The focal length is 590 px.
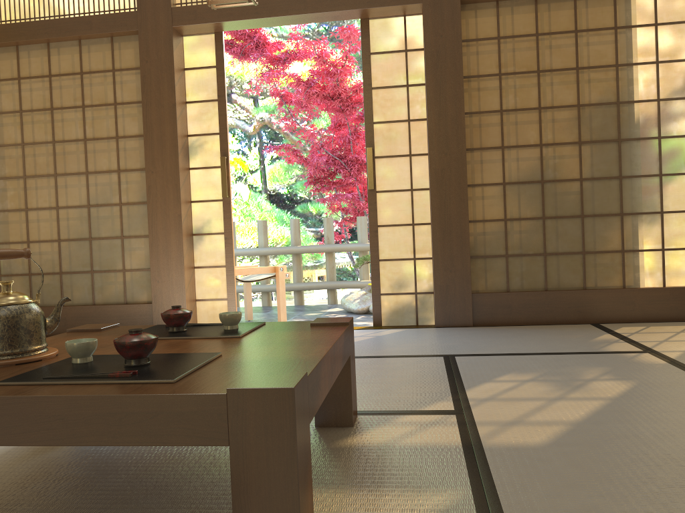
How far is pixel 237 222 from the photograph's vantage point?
1036 cm

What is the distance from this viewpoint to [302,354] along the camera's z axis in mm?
1470

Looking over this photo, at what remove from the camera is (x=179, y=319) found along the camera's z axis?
6.20 feet

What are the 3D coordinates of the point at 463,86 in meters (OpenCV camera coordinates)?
(0.82, -1.15, 4.02)

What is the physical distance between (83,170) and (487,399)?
3575 millimetres

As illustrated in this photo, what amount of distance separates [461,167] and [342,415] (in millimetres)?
2497

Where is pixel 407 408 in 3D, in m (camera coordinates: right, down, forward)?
(0.24, 0.55, 2.15)

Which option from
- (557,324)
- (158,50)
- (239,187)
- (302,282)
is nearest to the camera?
(557,324)

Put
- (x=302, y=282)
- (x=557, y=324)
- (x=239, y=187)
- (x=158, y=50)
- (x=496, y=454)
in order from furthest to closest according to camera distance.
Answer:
(x=239, y=187)
(x=302, y=282)
(x=158, y=50)
(x=557, y=324)
(x=496, y=454)

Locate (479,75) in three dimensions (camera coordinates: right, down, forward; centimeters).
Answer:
(94, -125, 409)

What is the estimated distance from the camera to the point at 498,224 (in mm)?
4109

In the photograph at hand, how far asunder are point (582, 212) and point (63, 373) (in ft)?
11.7

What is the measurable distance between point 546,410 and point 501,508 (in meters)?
0.80

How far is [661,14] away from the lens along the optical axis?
12.9 feet

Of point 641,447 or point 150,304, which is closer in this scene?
point 641,447

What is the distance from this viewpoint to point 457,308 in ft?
13.3

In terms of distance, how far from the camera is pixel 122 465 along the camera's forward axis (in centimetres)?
171

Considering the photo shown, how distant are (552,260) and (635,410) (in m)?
2.16

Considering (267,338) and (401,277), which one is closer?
(267,338)

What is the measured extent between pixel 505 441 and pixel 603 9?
11.1ft

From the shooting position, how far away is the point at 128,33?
4.37m

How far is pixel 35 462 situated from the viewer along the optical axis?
1758 millimetres

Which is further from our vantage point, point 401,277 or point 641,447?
point 401,277
